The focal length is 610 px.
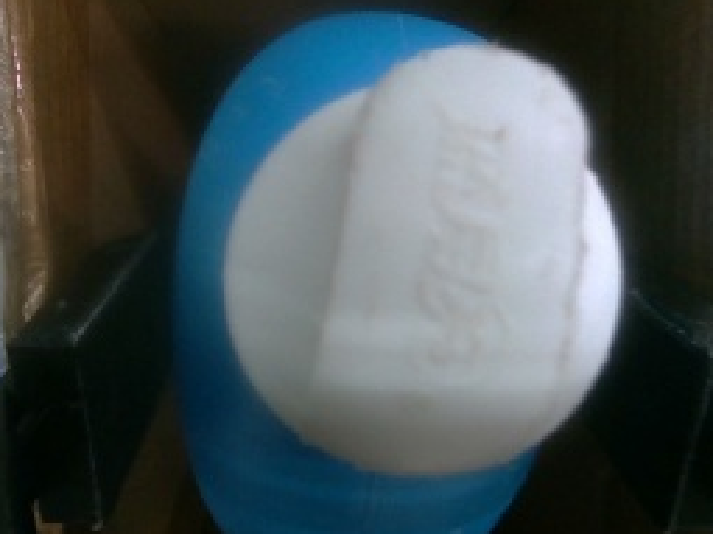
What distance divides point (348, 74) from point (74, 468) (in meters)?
0.05

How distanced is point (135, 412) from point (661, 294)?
0.07 m

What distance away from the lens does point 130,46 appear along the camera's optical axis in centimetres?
11.7

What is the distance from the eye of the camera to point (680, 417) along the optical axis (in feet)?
0.23

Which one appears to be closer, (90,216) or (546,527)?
(90,216)

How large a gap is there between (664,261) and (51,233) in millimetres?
79

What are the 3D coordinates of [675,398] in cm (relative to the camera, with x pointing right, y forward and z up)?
(3.4, 6.9, -1.4)

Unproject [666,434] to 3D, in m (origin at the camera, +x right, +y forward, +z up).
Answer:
(0.034, 0.071, -0.018)

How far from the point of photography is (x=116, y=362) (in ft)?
0.24

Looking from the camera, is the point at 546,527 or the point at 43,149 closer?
the point at 43,149

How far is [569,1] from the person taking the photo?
0.12 metres

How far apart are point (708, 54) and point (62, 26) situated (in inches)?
3.60

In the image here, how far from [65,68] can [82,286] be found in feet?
0.12

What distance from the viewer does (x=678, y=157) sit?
0.296 ft

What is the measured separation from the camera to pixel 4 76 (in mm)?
73

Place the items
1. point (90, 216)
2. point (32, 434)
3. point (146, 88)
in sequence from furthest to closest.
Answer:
point (146, 88) > point (90, 216) > point (32, 434)

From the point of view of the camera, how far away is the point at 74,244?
79mm

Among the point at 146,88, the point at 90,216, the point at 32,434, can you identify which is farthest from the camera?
the point at 146,88

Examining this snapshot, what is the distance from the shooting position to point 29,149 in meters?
0.08

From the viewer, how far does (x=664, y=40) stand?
0.09 metres

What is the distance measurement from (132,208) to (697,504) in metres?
0.09

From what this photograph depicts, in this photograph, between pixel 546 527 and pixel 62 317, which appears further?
pixel 546 527

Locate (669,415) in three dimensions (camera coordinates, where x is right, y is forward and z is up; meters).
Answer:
(0.034, 0.070, -0.016)
